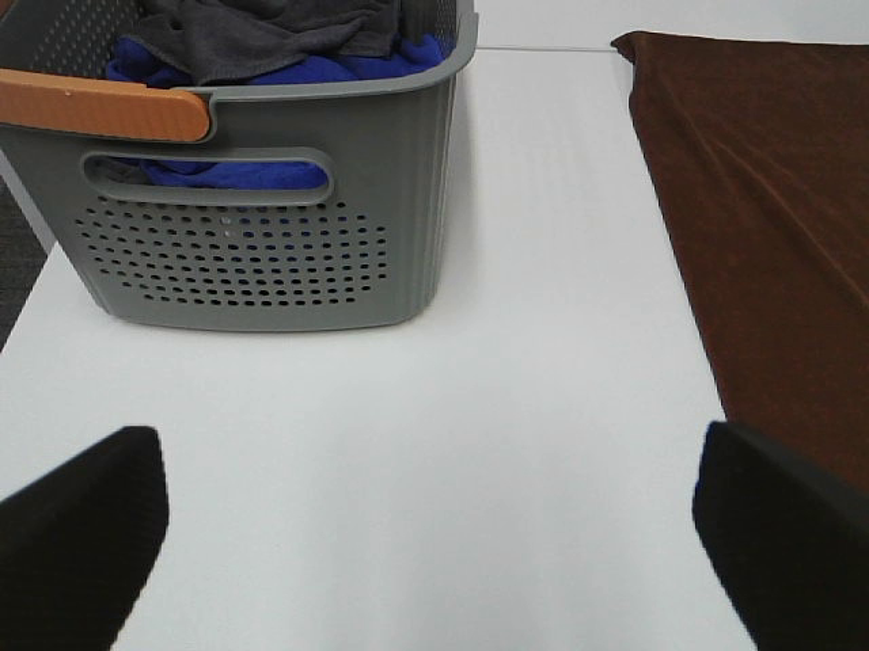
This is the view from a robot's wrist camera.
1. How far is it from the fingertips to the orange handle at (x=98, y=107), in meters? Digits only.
0.256
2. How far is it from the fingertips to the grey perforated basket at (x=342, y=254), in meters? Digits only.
0.275
